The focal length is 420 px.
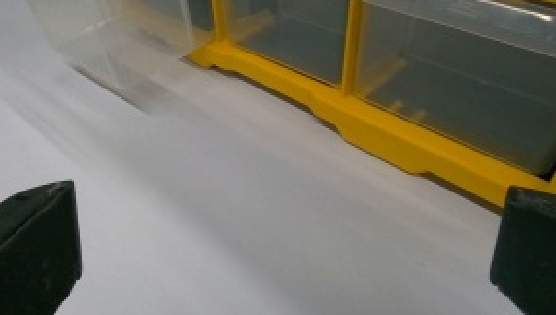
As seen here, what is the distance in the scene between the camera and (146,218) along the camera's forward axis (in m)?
0.23

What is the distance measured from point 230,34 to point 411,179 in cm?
17.5

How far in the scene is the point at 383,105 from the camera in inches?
10.30

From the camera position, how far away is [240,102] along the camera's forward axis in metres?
0.32

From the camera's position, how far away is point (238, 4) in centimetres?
30.4

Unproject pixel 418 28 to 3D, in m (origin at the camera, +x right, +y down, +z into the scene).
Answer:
(0.071, -0.065, 0.220)

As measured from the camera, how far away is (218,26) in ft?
1.08

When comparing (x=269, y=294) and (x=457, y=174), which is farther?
(x=457, y=174)

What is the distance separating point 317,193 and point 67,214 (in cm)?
17.7

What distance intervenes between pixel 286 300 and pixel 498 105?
0.14m

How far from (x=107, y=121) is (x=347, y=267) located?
0.20 m

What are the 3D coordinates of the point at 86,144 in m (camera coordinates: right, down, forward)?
(-0.133, -0.009, 0.283)

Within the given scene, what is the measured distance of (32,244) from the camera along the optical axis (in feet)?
0.23

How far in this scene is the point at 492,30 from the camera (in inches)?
7.32

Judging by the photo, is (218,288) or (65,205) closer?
(65,205)

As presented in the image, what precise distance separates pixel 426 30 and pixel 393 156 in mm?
75

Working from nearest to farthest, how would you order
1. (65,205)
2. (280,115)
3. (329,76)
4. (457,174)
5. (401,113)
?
(65,205), (457,174), (401,113), (329,76), (280,115)

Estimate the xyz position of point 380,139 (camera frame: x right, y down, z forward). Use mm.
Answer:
(60, -11, 257)

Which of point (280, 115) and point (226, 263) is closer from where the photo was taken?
point (226, 263)

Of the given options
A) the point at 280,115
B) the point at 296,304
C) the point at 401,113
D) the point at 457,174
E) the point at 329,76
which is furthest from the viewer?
the point at 280,115

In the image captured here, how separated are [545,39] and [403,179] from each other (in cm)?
10.2

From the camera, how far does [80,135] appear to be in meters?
0.29

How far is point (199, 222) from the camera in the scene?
0.755 ft
